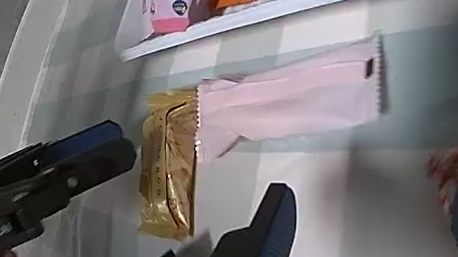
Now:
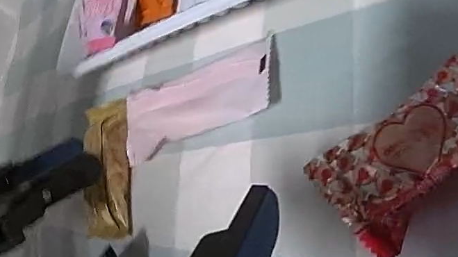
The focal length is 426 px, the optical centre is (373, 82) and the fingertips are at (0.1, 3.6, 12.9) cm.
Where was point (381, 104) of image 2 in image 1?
out of view
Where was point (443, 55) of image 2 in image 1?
out of view
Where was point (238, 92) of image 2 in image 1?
[340, 98]
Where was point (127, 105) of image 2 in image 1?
[198, 95]
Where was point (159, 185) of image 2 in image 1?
[230, 187]
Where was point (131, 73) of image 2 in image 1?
[200, 59]
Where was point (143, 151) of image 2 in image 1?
[214, 148]
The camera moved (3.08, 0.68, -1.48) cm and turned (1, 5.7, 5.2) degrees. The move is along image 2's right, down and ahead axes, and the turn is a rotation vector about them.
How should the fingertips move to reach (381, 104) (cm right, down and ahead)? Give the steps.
In image 1: out of view, so can't triangulate
Depth ~ 16.4 cm
Right of the camera = (x - centre x) * depth / focal length = (381 - 373) * 16.4 / 426 = 0.3 cm
Down from the camera = (y - centre y) * depth / focal length = (104 - 82) * 16.4 / 426 = 0.8 cm
Offset = (right, down, depth) - fingertips = (0.3, 0.8, 16.4) - (0.1, 3.6, 12.9) = (0.2, -2.8, 3.5) cm
Between the fingers? no
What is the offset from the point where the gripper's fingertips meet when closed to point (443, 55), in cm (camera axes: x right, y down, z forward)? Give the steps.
In image 1: out of view, so can't triangulate
Depth ~ 15.9 cm
Right of the camera = (x - centre x) * depth / focal length = (443 - 373) * 15.9 / 426 = 2.6 cm
Down from the camera = (y - centre y) * depth / focal length = (55 - 82) * 15.9 / 426 = -1.0 cm
Offset = (right, down, depth) - fingertips = (2.6, -1.0, 15.9) - (0.1, 3.6, 12.9) = (2.5, -4.6, 3.0) cm
Between the fingers? no
